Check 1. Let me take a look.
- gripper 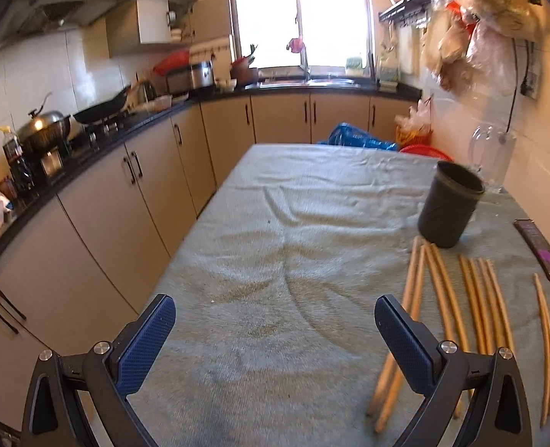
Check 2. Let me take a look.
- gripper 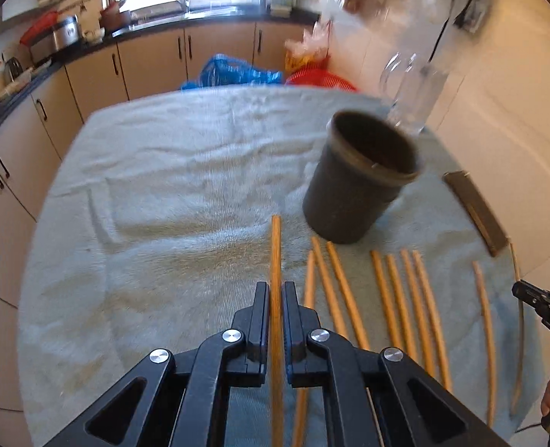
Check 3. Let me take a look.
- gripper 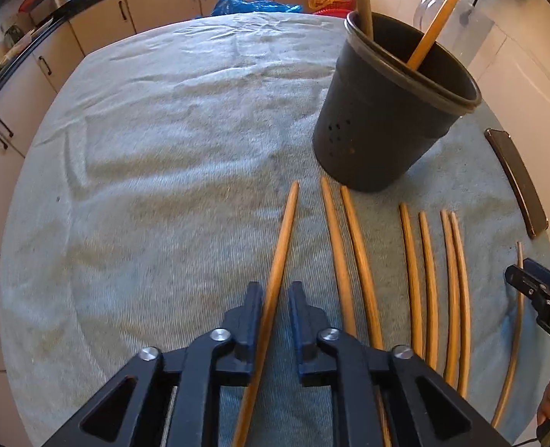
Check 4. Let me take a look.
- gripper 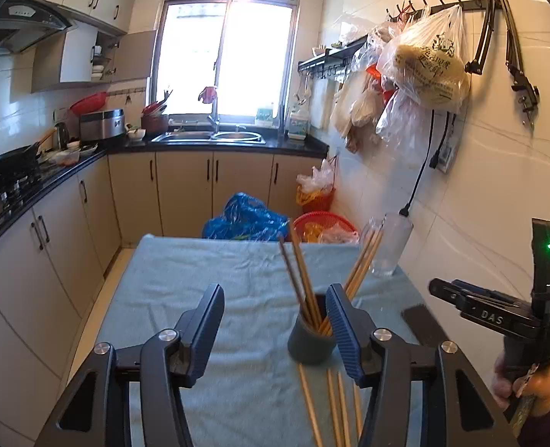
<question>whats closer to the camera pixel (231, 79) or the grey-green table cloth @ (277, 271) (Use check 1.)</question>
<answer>The grey-green table cloth @ (277, 271) is closer to the camera.</answer>
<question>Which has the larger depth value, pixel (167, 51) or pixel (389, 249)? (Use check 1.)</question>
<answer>Pixel (167, 51), by depth.</answer>
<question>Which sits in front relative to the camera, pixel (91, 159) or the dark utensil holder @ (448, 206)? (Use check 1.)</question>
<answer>The closer one is the dark utensil holder @ (448, 206).</answer>
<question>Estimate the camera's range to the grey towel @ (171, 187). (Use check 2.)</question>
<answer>Close to 23.6 centimetres.</answer>
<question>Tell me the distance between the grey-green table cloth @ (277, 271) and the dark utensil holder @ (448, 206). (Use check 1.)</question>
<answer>It's about 23.9 centimetres.</answer>
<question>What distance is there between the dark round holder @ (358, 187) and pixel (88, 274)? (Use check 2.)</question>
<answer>Close to 24.7 centimetres.</answer>
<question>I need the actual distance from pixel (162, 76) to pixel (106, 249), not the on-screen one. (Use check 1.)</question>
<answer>~151.4 centimetres</answer>
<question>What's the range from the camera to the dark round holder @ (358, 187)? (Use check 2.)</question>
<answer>I'd estimate 15.7 centimetres.</answer>
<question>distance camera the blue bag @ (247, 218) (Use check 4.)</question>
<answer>Close to 94.4 centimetres.</answer>
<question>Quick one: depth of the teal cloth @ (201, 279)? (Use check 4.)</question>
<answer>It's 47.1 centimetres away.</answer>
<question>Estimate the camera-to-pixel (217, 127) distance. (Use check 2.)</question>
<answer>About 30.7 centimetres from the camera.</answer>
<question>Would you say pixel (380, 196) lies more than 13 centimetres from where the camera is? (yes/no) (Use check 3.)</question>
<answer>yes</answer>
